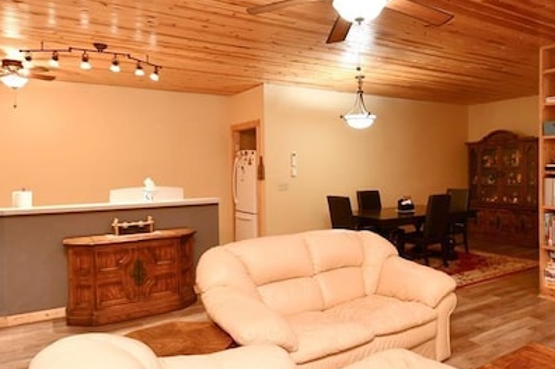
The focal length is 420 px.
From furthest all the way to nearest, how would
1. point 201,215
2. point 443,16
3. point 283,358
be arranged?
point 201,215, point 443,16, point 283,358

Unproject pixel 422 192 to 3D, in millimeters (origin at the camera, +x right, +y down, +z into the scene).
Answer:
(2726, 152, 7669)

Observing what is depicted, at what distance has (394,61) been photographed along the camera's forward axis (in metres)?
4.82

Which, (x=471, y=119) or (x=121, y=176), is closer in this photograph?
(x=121, y=176)

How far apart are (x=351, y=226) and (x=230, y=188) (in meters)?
2.43

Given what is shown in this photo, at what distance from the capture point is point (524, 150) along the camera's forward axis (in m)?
6.83

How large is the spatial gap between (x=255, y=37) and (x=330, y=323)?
104 inches

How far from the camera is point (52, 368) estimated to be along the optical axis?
1.37 m

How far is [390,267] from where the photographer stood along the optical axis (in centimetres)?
328

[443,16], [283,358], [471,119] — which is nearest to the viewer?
[283,358]

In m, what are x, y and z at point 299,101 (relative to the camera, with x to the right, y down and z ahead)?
(0.34, -1.24, 6.26)

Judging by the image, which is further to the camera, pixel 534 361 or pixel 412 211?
pixel 412 211

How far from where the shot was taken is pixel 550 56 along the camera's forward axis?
14.0ft

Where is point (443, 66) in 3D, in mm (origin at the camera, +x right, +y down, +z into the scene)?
(2095, -1483, 5073)

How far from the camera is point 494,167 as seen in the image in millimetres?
7420

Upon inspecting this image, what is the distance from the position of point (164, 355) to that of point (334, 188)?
4.73 meters

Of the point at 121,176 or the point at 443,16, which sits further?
the point at 121,176

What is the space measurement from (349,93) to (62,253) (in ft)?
14.9

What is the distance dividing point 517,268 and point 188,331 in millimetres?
4664

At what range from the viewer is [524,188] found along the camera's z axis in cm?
682

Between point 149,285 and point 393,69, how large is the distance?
149 inches

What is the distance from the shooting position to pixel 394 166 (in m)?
7.28

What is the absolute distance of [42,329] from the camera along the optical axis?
4148mm
